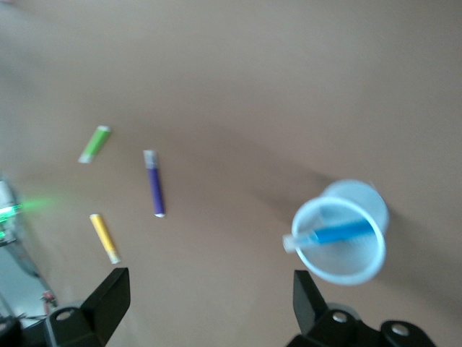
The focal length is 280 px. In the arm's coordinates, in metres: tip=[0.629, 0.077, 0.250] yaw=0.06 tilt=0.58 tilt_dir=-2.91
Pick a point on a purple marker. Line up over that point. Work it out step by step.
Purple marker: at (151, 162)
Where the gripper would land: (324, 185)
Gap right in the image: about -0.326 m
Gap up in the image: about 0.007 m
Image right, in the arm's axes = (cos(yaw), sin(yaw)) = (cos(0.06), sin(0.06)) = (0.998, 0.060)
Image up, in the arm's axes = (-sin(yaw), cos(yaw)) = (-0.060, 0.998)
Move = gap right * image right + gap up * image up = -0.326 * (0.998, 0.060) + 0.007 * (-0.060, 0.998) = (-0.326, -0.013) m
New position = tip + move = (0.629, 0.077) + (-0.326, -0.013) = (0.303, 0.064) m
Distance to move = sqrt((-0.326)^2 + (-0.013)^2) = 0.326 m
Lined up before the move (within 0.02 m)? 0.326 >= 0.02, so no
